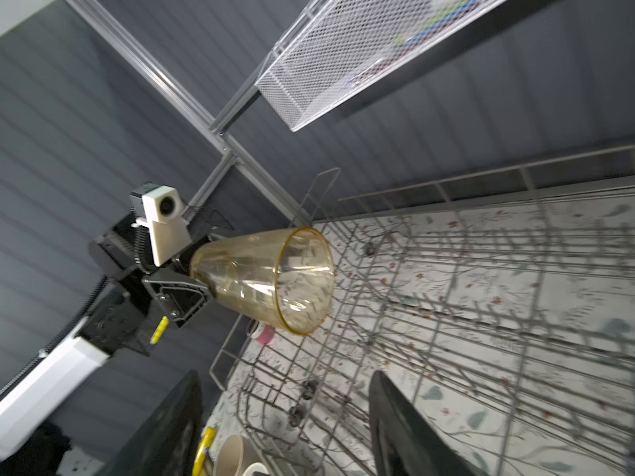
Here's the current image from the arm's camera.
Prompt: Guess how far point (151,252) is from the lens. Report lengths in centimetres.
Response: Roughly 32.4 centimetres from the viewpoint.

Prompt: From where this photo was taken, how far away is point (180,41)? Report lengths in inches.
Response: 23.8 inches, roughly.

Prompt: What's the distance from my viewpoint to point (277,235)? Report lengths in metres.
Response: Depth: 0.214 metres.

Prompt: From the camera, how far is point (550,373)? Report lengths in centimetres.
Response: Close to 37.3 centimetres.

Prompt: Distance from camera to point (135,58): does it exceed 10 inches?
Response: Yes

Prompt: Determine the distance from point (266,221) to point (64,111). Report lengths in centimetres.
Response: Best guess: 63.0 centimetres.

